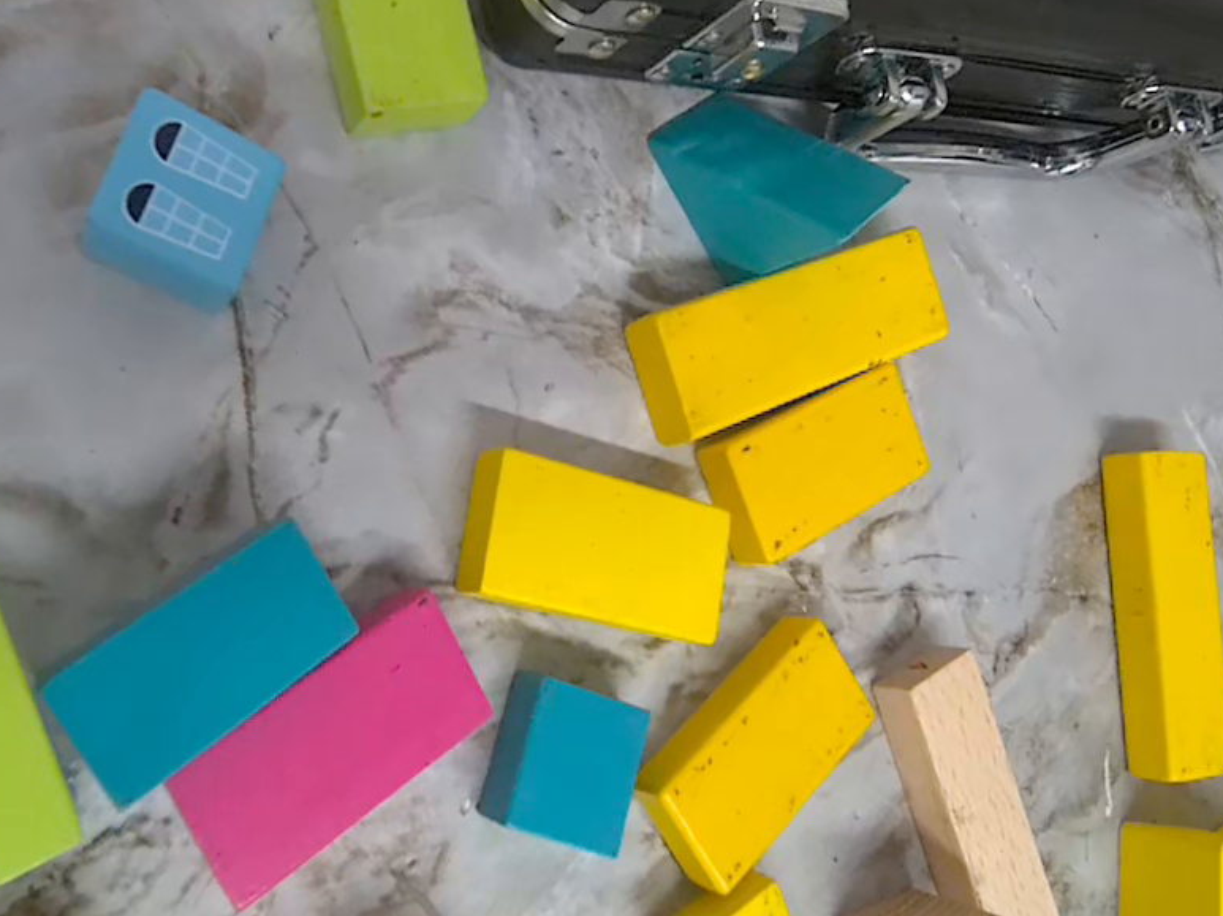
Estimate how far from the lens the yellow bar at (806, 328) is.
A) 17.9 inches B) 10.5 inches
B
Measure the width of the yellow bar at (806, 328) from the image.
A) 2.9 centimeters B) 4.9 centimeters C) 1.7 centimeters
A
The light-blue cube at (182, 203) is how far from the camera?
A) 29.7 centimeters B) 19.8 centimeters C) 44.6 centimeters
B
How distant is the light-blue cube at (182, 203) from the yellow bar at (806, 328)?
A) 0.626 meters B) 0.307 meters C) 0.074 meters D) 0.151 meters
D
